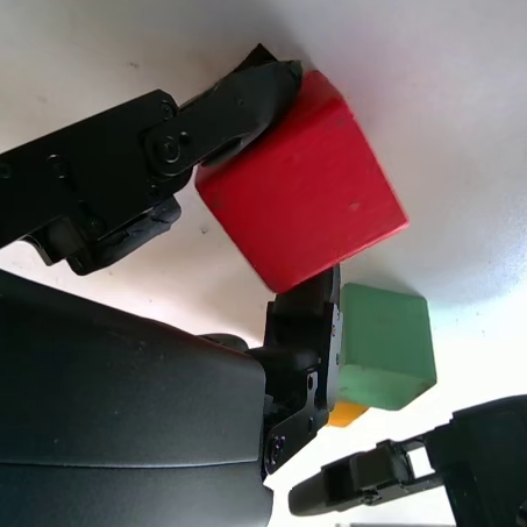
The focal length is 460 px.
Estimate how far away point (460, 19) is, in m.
0.14
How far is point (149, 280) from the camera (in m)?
0.26
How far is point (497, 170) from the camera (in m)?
0.18
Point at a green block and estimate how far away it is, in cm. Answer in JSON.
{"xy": [386, 363], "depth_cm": 21.8}
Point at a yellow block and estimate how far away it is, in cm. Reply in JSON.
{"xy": [346, 413], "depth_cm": 26.2}
